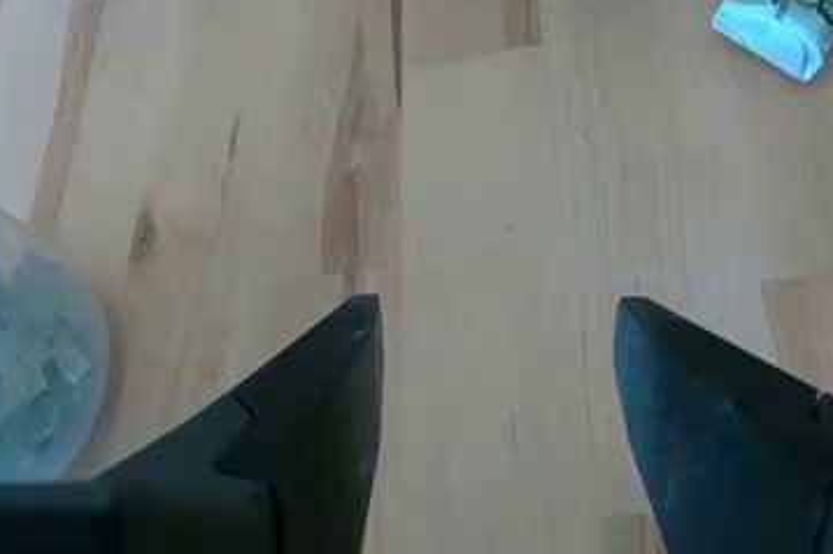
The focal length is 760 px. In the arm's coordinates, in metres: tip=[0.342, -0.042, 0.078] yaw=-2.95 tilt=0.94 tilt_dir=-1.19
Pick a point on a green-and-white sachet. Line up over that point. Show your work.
Green-and-white sachet: at (789, 8)
Going straight down, the gripper lands at: (560, 451)
Error right in the image ~ 0.069 m
Error up in the image ~ 0.100 m
Image right, in the arm's axes = (cos(yaw), sin(yaw)) = (cos(-2.95), sin(-2.95)) = (-0.982, -0.190)
Image up, in the arm's axes = (-sin(yaw), cos(yaw)) = (0.190, -0.982)
Move = error right * image right + error up * image up = 0.069 * (-0.982, -0.190) + 0.100 * (0.190, -0.982) = (-0.049, -0.111) m
Goal = tip + move = (0.342, -0.042) + (-0.049, -0.111) = (0.293, -0.153) m
Distance to move = sqrt((-0.049)**2 + (-0.111)**2) = 0.121 m
Lined up before moving (within 0.02 m)? 0.121 >= 0.02, so no
